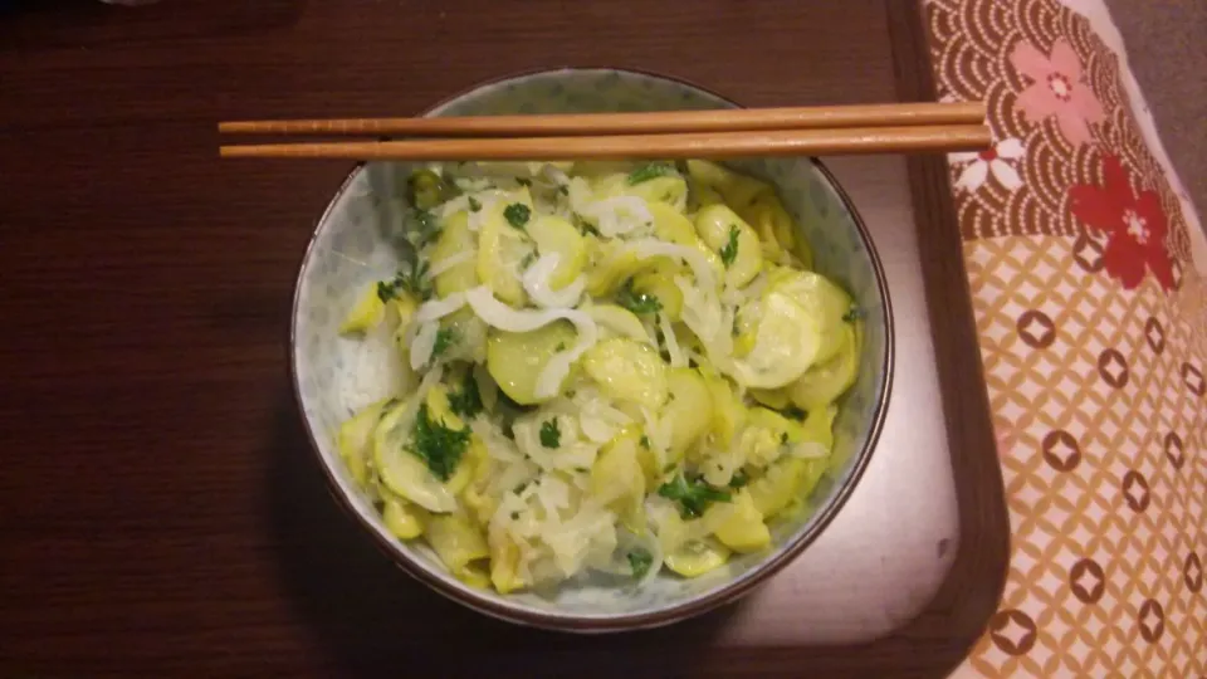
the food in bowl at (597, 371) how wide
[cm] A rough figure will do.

~16 cm

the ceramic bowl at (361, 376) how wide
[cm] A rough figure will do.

~18 cm

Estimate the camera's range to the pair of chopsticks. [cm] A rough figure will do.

~46 cm

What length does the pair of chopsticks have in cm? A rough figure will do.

~23 cm

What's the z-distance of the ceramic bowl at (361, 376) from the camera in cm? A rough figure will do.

~47 cm

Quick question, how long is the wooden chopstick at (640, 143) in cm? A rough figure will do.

~23 cm

